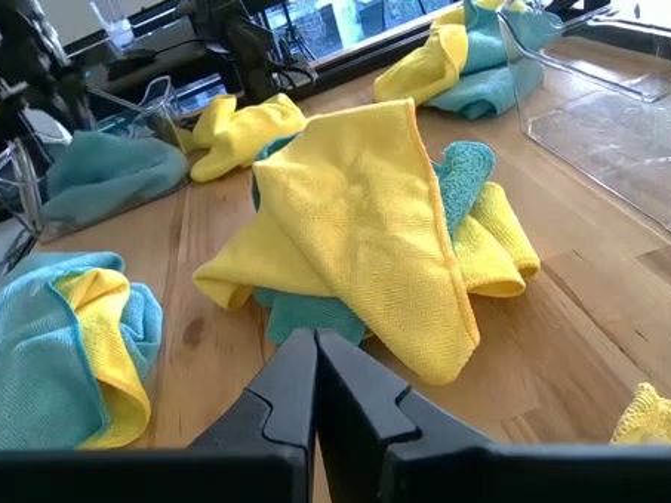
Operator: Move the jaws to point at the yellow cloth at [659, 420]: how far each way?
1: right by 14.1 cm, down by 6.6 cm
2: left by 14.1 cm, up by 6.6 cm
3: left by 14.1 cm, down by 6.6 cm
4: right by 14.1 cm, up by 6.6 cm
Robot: 1
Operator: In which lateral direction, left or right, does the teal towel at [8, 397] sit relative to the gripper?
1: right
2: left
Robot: 2
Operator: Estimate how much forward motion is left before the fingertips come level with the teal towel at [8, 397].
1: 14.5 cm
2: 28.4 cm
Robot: 1
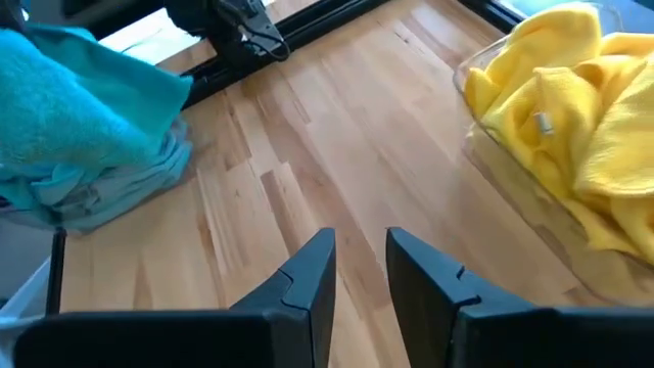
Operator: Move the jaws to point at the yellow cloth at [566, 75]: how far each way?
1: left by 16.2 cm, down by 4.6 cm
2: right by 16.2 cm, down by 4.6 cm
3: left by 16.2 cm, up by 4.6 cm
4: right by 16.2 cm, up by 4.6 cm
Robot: 4
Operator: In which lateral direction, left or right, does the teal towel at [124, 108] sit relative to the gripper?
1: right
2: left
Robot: 2
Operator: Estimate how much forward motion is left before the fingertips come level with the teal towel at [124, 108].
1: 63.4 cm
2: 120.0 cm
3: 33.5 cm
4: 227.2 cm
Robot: 3
